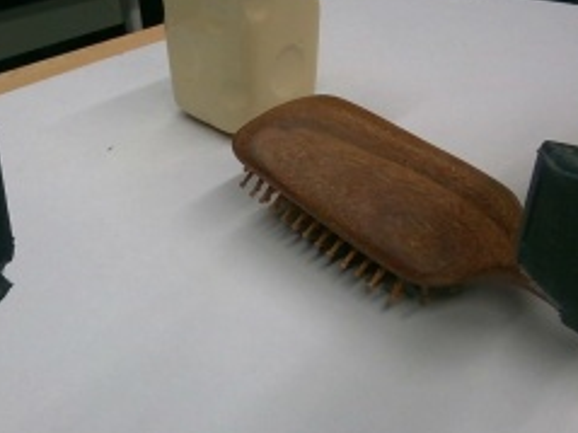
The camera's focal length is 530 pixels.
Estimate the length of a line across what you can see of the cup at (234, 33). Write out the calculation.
Actual span ≈ 9.6 cm
Edge pixels: (167, 40), (317, 26)
Span in pixels = √((317 − 167)² + (40 − 26)²) = 151 px
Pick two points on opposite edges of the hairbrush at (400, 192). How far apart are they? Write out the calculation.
Actual span ≈ 6.9 cm
Edge pixels: (353, 271), (429, 145)
Span in pixels = √((429 − 353)² + (271 − 145)²) = 147 px
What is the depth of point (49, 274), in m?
0.25
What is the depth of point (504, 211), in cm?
21.4
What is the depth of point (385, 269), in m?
0.23
